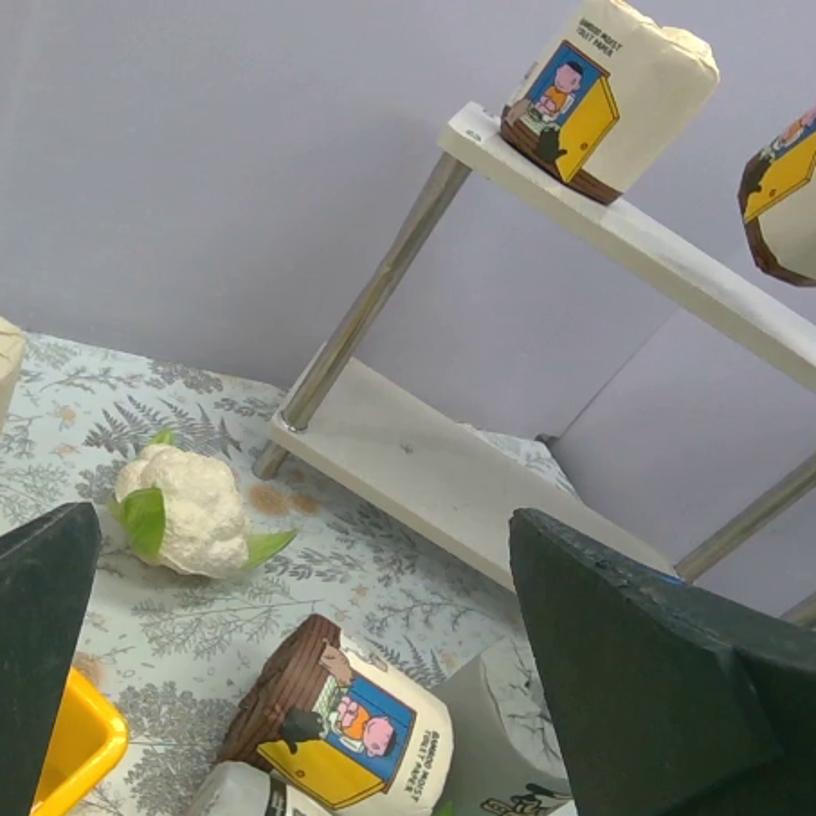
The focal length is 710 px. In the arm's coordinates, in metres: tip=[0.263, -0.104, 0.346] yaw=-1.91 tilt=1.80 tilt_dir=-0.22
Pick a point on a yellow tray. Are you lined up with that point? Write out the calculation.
Yellow tray: at (89, 743)
Going straight down, the gripper lands: below the image
Offset right in the image ≈ 0.014 m
Offset up in the image ≈ 0.097 m
Image right, in the arm's axes = (cos(yaw), sin(yaw)) = (cos(-1.91), sin(-1.91)) = (-0.333, -0.943)
Image up, in the arm's axes = (-sin(yaw), cos(yaw)) = (0.943, -0.333)
Move = offset right · image right + offset up · image up = 0.014 · (-0.333, -0.943) + 0.097 · (0.943, -0.333) = (0.087, -0.046) m
Target = tip + move = (0.263, -0.104) + (0.087, -0.046) = (0.350, -0.150) m
Length of the move = √(0.087² + (-0.046)²) = 0.098 m
Lined up (within 0.02 m)? 0.098 ≥ 0.02, so no
